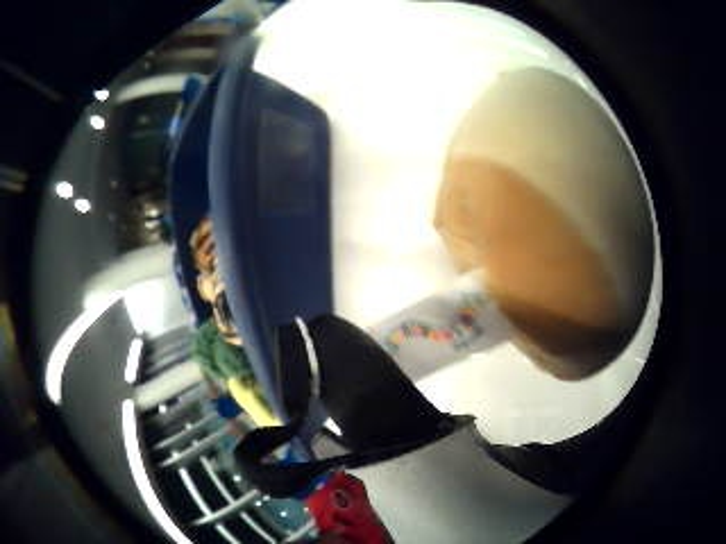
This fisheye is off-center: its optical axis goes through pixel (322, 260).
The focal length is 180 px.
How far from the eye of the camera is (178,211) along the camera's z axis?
21.4 cm

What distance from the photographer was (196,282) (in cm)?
25.0
